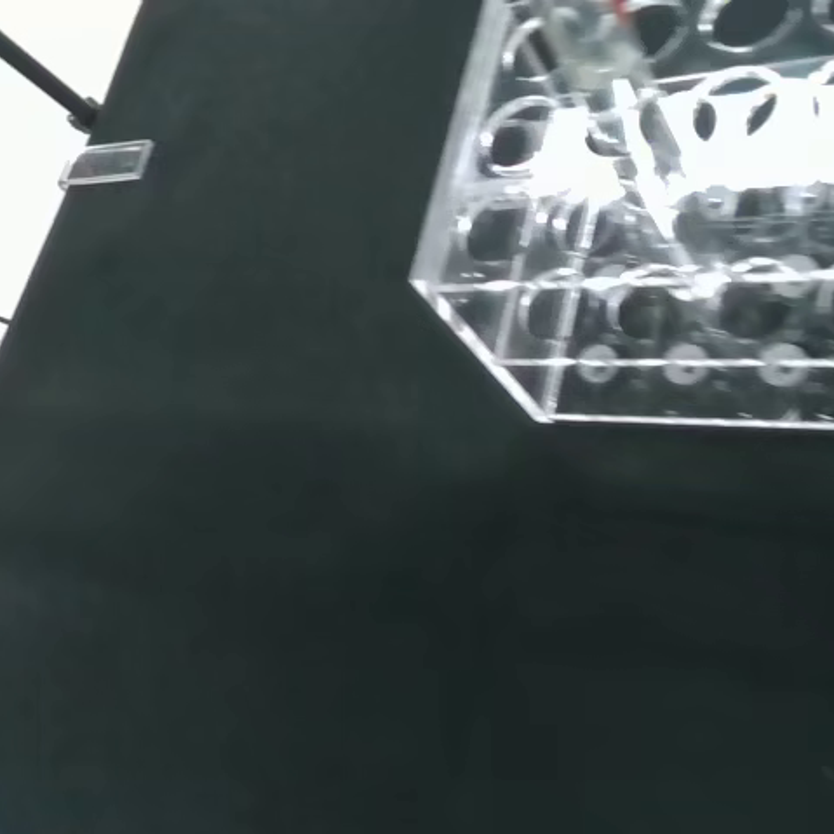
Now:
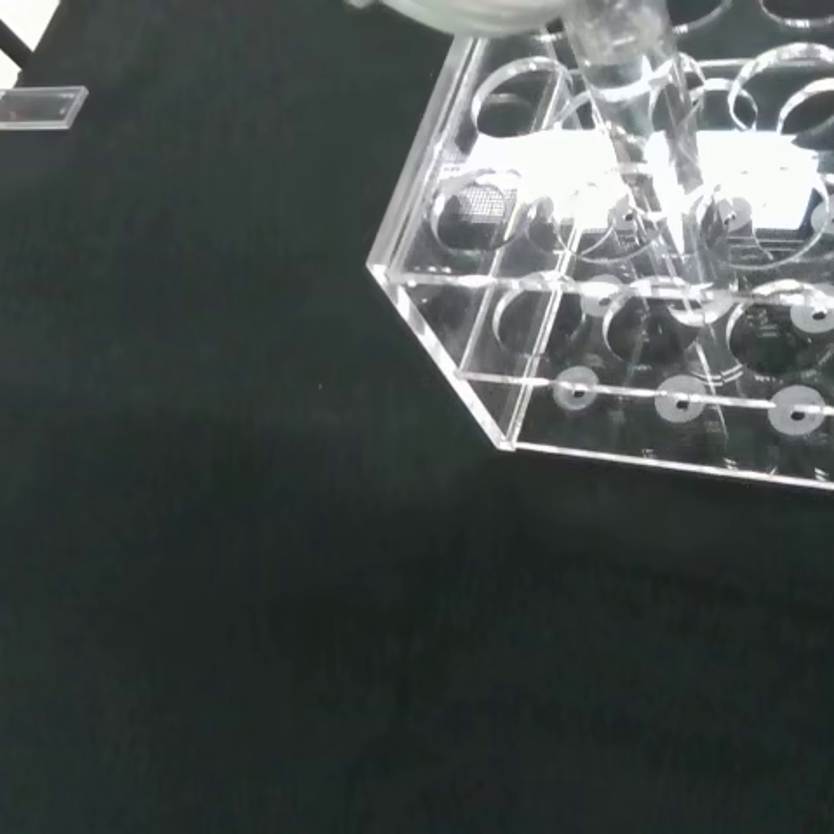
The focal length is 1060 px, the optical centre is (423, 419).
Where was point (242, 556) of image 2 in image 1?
[329, 534]
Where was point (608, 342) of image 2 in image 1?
[619, 323]
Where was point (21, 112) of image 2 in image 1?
[96, 167]
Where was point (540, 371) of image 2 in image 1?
[567, 352]
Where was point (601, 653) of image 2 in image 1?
[637, 585]
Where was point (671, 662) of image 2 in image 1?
[696, 586]
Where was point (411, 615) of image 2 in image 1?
[476, 569]
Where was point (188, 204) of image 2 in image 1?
[252, 236]
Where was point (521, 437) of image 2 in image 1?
[557, 410]
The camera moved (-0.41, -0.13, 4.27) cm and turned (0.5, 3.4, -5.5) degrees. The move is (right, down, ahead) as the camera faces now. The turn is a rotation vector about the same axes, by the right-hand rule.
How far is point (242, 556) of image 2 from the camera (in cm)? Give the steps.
In image 1: (329, 534)
Lens distortion: small
With the camera's turn undone = (329, 534) rotated by (-0.5, -3.4, 5.5) degrees = (254, 532)
Parallax in y = 532 - 556 = -24 px
Pixels from centre = 532 - 419 = 113 px
Depth = (focal length · move down - pixels from centre · move ahead) / parallax = (1060 · (-0.13) - 113 · 4.27) / (-24) = (-137.8 - 482.51) / (-24) = -620.31 / (-24) = 25.8 cm
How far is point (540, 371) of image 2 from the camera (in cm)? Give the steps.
In image 1: (567, 352)
Lens distortion: small
With the camera's turn undone = (567, 352) rotated by (-0.5, -3.4, 5.5) degrees = (509, 373)
Parallax in x = 509 - 540 = -31 px
Pixels from centre = 509 - 423 = 86 px
Depth = (focal length · move right - pixels from centre · move ahead) / parallax = (1060 · (-0.41) - 86 · 4.27) / (-31) = (-434.6 - 367.22) / (-31) = -801.82 / (-31) = 25.9 cm
